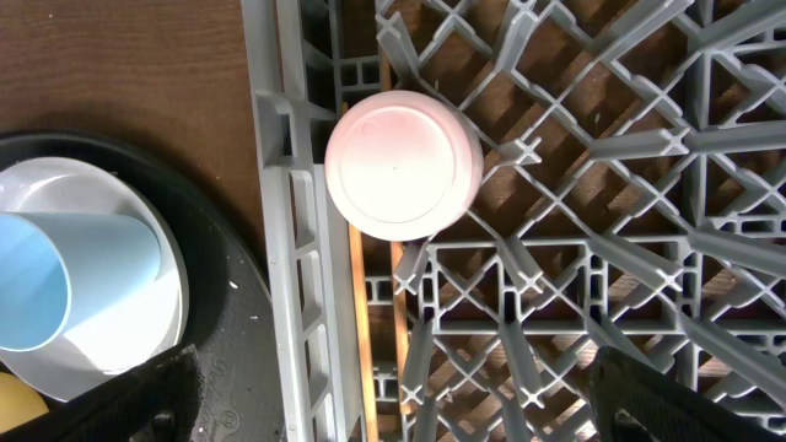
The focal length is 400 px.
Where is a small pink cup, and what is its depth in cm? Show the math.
Pixel: (405, 155)
Opposite edges: (404, 91), (404, 240)
Size in the image = 240 - 91 = 149 px
Real size ≈ 5.7 cm
Depth = focal length * real size / size in the image = 400 * 5.7 / 149 = 15.3 cm
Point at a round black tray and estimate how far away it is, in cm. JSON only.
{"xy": [230, 333], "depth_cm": 29.4}
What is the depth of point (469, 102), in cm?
23.0
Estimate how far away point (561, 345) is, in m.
0.248
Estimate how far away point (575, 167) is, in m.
0.239
